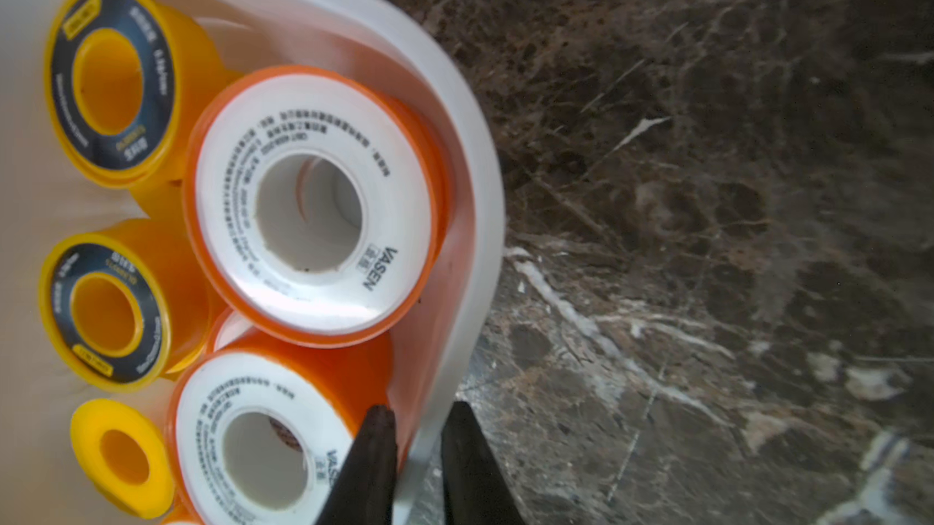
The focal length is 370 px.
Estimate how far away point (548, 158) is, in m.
0.135
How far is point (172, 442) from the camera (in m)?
0.117
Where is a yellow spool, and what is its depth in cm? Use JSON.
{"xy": [128, 306], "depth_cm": 13.3}
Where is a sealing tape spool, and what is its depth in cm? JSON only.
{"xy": [293, 244], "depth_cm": 10.6}
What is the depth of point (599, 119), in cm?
13.0
